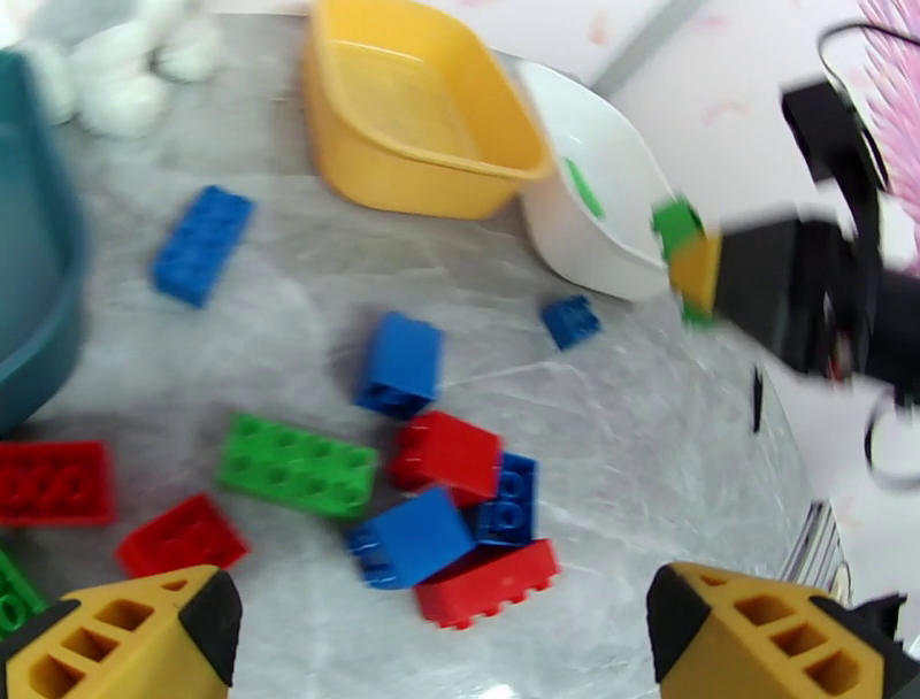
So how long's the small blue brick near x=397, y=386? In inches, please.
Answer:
1.9
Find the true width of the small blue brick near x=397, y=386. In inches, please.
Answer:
1.4
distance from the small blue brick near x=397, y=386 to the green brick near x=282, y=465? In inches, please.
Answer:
2.4
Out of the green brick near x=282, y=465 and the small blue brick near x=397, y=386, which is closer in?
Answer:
green brick
